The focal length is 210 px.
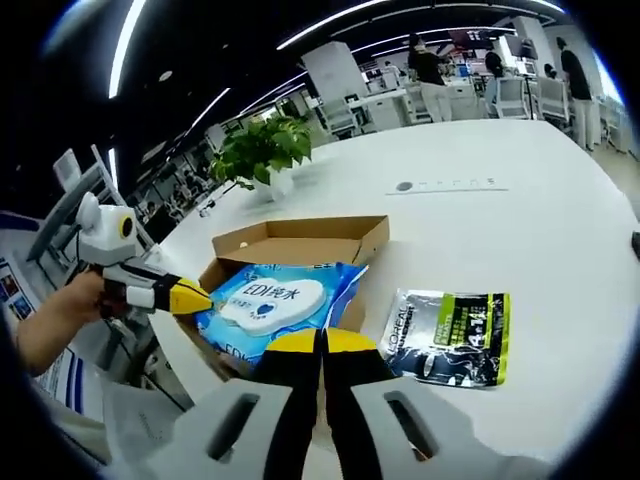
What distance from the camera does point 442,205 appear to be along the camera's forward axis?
359mm

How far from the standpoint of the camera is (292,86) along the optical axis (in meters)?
4.87

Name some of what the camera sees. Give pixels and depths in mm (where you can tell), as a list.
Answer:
- box [301,238]
- potted plant [262,152]: 611 mm
- large white table [520,221]

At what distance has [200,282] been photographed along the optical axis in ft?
1.16

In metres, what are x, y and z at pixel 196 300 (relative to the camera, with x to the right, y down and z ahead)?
(-0.129, 0.067, 0.184)

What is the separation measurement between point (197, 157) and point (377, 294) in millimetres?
6742

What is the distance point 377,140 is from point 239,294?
85.4 centimetres

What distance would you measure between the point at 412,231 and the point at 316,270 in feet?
0.76

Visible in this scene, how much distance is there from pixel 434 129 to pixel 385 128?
240.7cm

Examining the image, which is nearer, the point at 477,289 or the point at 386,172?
the point at 477,289

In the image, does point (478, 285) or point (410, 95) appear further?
point (410, 95)

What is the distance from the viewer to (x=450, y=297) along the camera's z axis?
0.23m

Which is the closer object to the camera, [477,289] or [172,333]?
[477,289]

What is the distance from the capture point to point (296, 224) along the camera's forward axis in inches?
17.43

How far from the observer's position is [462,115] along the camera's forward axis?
6.224 feet

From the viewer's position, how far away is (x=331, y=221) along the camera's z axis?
0.39 metres

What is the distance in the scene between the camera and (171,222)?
2.43 meters

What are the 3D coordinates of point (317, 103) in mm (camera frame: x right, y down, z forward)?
(-96, -3629, 4957)
